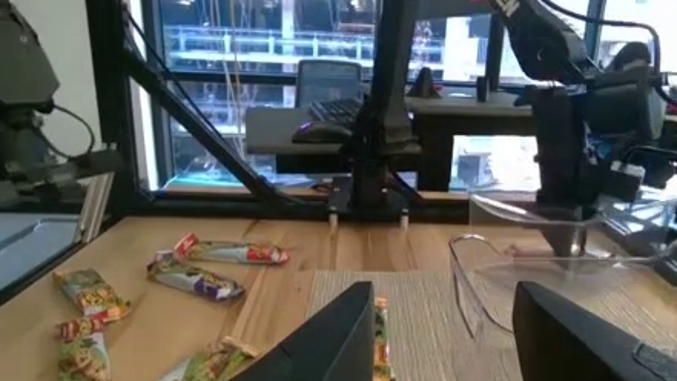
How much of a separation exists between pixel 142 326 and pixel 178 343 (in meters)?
0.05

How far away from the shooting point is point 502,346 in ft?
1.42

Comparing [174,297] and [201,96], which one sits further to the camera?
[201,96]

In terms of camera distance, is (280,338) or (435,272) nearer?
(280,338)

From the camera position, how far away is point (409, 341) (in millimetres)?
444

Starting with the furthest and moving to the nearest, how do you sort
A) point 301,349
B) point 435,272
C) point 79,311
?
point 435,272 > point 79,311 > point 301,349

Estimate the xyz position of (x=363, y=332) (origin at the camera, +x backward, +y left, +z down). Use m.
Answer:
(-0.086, -0.004, 0.025)

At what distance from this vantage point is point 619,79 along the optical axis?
48.2 centimetres

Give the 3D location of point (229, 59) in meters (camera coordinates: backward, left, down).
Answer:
(-3.475, 0.712, -0.871)

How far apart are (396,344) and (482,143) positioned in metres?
0.86

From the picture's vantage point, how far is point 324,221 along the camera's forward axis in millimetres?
765

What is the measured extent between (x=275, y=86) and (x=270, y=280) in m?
3.03

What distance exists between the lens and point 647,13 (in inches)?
126.17

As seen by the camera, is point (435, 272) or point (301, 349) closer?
point (301, 349)

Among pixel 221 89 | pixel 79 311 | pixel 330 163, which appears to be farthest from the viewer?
pixel 221 89

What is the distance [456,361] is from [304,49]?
3.19 m

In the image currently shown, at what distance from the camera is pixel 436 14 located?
1.31m

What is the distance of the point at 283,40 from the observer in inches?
134.12

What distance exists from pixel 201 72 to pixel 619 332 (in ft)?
12.04

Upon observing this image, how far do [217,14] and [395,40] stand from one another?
303.2 cm

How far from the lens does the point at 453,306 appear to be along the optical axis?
50.7cm

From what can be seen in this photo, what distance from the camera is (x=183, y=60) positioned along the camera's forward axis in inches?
138.69

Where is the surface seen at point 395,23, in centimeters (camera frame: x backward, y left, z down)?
(-66.5, -7.7, -22.0)
